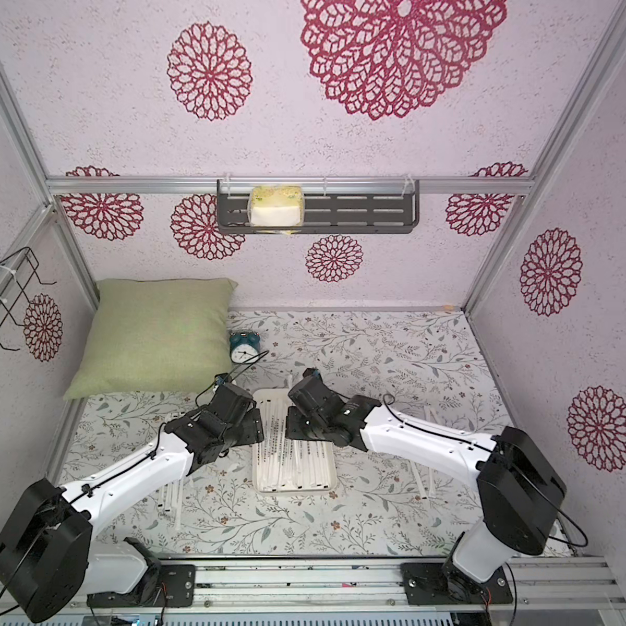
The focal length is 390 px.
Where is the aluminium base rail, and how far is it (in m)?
(544, 584), 0.774 m
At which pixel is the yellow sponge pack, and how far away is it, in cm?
(269, 207), 92.1 cm
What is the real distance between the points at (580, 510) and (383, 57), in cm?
103.0
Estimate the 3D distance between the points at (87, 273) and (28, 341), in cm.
30.7
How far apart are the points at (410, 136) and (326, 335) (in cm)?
55.2
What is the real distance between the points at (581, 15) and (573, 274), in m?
0.487
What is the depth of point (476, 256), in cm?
115.2
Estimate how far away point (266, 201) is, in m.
0.922
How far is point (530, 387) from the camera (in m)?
1.008
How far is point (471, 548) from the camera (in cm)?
59.9
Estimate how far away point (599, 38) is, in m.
0.745
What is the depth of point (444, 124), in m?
0.867
